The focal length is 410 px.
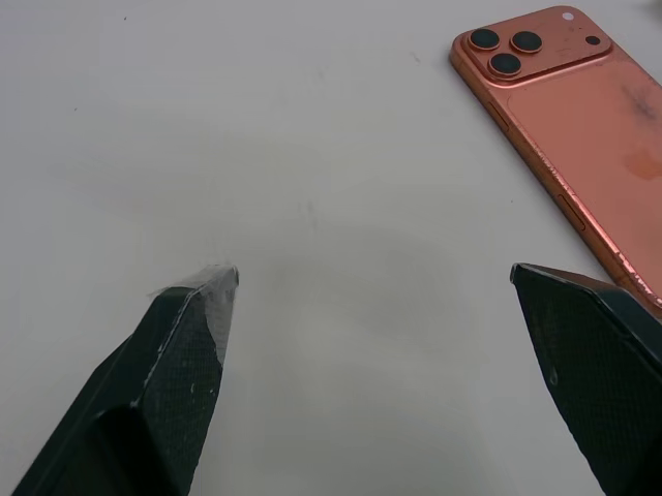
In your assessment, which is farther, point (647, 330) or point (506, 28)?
point (506, 28)

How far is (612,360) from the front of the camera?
6.5 cm

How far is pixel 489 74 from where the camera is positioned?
17.5 cm

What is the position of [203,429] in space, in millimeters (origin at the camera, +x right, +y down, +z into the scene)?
(-24, 34, 76)

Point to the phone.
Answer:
(580, 135)

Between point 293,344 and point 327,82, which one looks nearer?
point 293,344

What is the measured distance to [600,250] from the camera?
14.4 centimetres

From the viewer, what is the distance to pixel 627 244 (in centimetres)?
14.1

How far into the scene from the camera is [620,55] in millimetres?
180

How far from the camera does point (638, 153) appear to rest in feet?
0.51

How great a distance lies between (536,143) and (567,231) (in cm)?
3.9

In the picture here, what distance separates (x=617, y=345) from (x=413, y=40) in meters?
0.17

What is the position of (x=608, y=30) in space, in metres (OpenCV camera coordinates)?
(0.131, -0.104, 0.191)

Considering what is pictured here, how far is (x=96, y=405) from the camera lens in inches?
2.22

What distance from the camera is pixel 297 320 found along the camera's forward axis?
128 mm

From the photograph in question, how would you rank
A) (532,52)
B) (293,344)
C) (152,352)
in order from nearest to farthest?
(152,352) < (293,344) < (532,52)

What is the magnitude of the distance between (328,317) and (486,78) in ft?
0.42

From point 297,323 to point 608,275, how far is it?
0.11 meters
